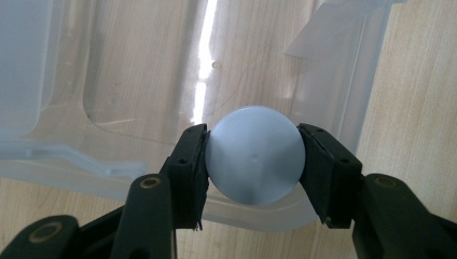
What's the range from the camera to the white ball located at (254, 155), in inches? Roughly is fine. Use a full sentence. The estimated depth of the white ball located at (254, 155) from the camera is 3 in.
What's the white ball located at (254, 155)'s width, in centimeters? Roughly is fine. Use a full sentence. The physical width of the white ball located at (254, 155) comes out to 4 cm.
